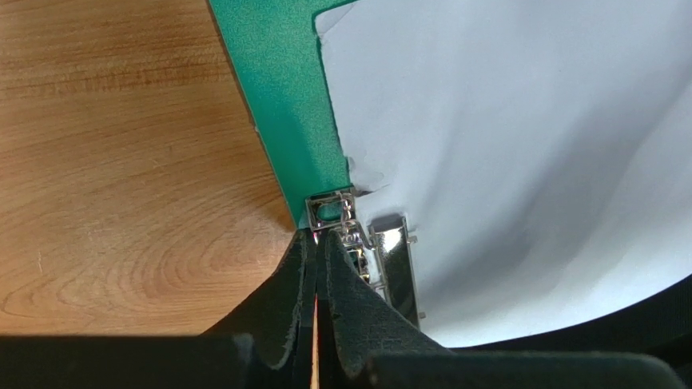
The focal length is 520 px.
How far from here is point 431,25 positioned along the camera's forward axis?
0.121 meters

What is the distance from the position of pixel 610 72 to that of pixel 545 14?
0.114 feet

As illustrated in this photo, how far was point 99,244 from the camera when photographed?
13.1 centimetres

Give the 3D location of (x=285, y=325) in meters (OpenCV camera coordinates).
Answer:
(-0.010, 0.021, 0.082)

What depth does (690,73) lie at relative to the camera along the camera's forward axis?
162mm

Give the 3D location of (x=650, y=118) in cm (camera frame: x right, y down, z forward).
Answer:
(9.8, -2.5, 17.1)

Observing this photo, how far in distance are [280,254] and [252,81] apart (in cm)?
6.1

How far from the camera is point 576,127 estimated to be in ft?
0.531

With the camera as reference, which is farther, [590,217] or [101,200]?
[590,217]

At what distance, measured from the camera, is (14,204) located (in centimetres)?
11.5

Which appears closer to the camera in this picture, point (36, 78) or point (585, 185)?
point (36, 78)

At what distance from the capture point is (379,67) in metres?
0.125

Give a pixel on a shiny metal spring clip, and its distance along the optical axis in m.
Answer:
(391, 246), 0.170 m

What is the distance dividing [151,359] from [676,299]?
0.151 m

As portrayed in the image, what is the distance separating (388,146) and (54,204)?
8.5 cm

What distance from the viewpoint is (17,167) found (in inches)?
4.30

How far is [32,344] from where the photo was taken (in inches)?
1.26

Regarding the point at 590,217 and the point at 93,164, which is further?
the point at 590,217
